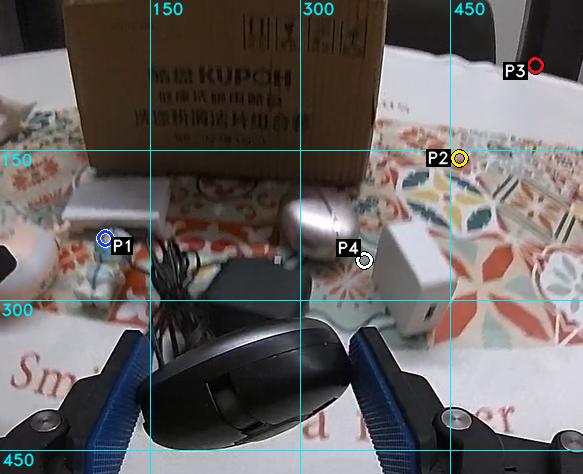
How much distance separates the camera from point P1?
I'd estimate 0.240 m.
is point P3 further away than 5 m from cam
no
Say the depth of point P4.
I'd say 0.274 m.
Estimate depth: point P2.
0.386 m.
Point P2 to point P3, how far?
~3.497 m
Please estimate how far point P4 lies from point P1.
That's roughly 0.165 m.
